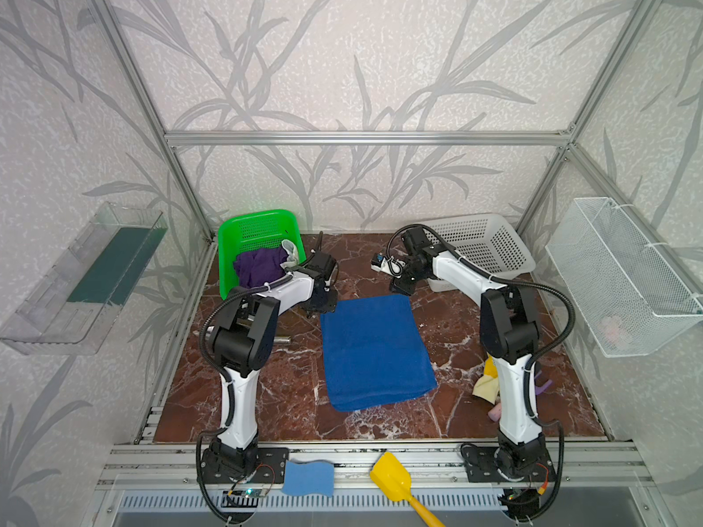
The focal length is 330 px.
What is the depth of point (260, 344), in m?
0.546
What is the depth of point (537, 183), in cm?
111.9
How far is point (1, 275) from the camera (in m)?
0.533
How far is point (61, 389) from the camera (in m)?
0.651
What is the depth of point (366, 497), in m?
0.717
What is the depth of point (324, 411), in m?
0.835
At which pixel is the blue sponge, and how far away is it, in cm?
(309, 477), 71.0 cm
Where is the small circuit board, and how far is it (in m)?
(250, 497), 0.725 m
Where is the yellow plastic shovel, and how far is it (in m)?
(391, 474), 0.728 m
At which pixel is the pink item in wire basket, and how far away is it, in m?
(610, 328), 0.749 m
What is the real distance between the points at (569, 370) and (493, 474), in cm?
38.2
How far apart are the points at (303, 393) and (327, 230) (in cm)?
63.3
